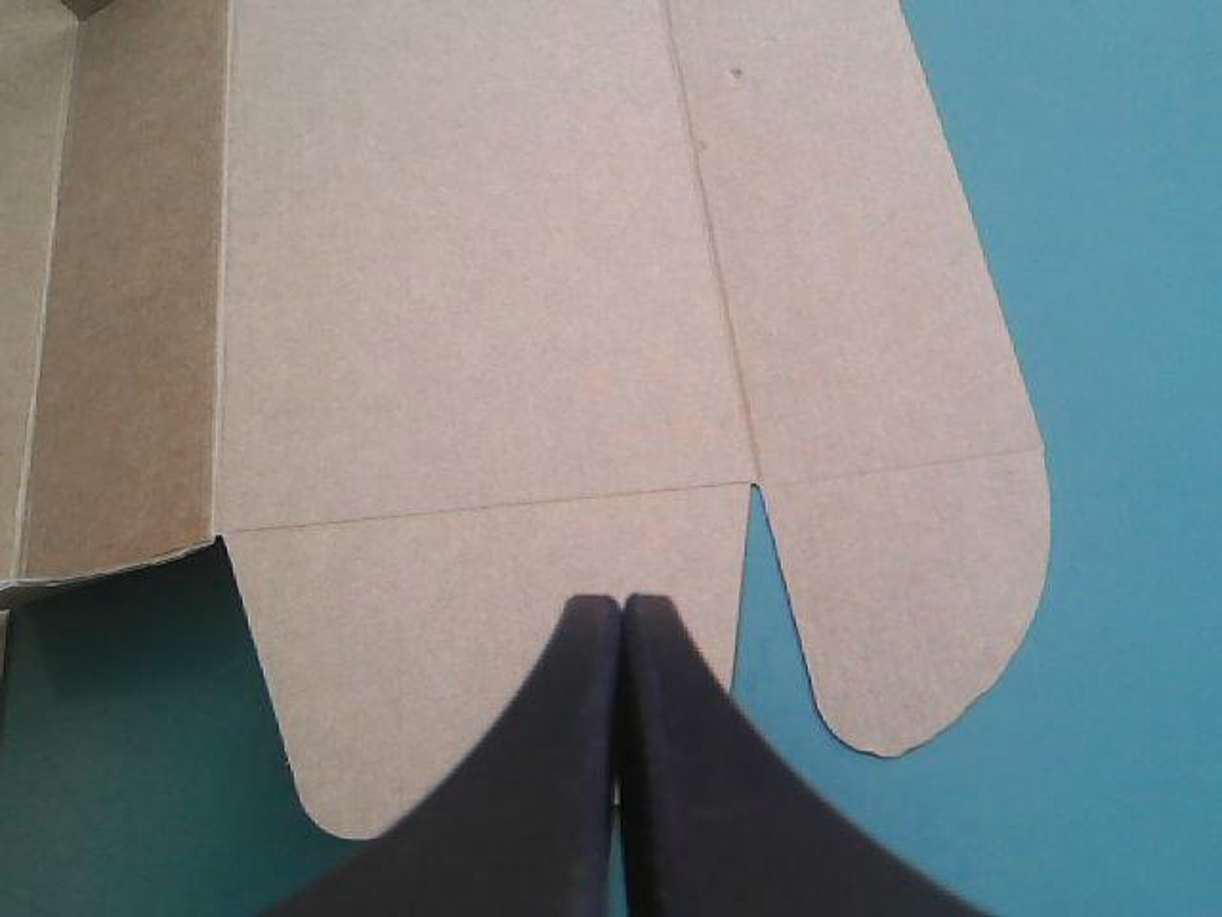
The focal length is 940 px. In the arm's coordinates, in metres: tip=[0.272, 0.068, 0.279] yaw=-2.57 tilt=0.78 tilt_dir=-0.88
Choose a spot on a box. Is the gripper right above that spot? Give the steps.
Box: pixel (499, 344)
Where the gripper would land: (679, 761)
Gap right in the picture ≈ -0.063 m
Gap up in the picture ≈ 0.144 m
Picture right, in the arm's axes = (cos(yaw), sin(yaw)) = (cos(-2.57), sin(-2.57)) = (-0.841, -0.541)
Picture up, in the arm's axes = (-sin(yaw), cos(yaw)) = (0.541, -0.841)
Move = gap right × picture right + gap up × picture up = -0.063 × (-0.841, -0.541) + 0.144 × (0.541, -0.841) = (0.131, -0.087) m
New position = tip + move = (0.272, 0.068) + (0.131, -0.087) = (0.403, -0.019) m
Distance to move = √(0.131² + (-0.087)²) = 0.157 m
Lined up (within 0.02 m)? 0.157 ≥ 0.02, so no
